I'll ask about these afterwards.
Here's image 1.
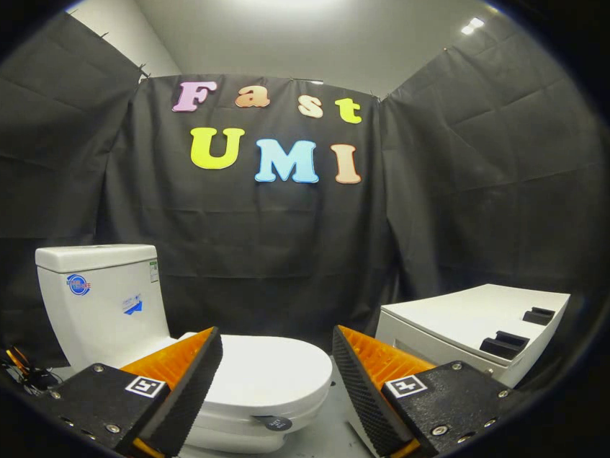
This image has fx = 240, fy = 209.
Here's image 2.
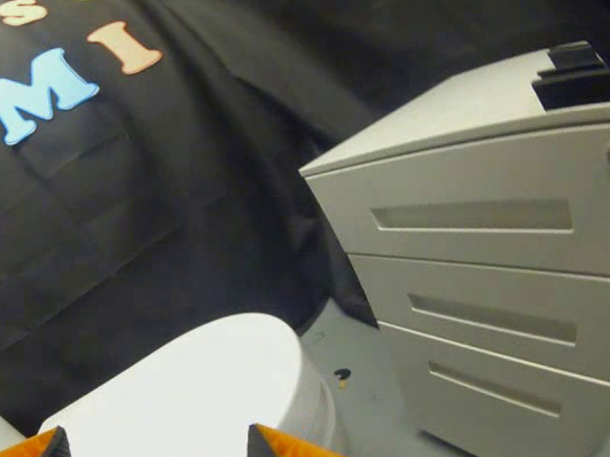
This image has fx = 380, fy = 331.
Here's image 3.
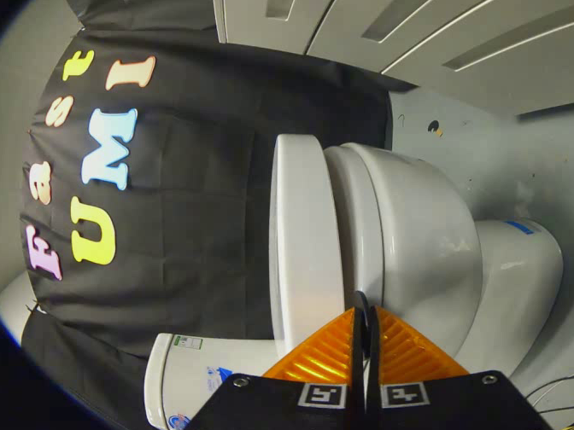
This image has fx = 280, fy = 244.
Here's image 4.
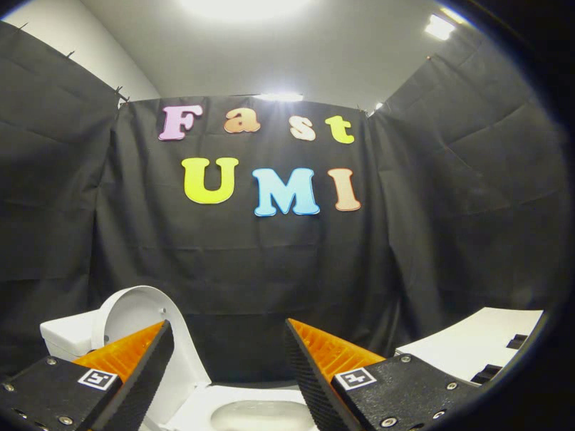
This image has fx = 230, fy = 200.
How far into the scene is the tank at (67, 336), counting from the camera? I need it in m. ~0.198 m
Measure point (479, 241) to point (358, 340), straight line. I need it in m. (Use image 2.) ~0.755 m
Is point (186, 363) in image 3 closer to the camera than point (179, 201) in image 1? Yes
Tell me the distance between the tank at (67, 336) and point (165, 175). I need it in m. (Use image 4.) ~1.085 m
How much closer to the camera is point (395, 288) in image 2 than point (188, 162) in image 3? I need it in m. 0.607 m
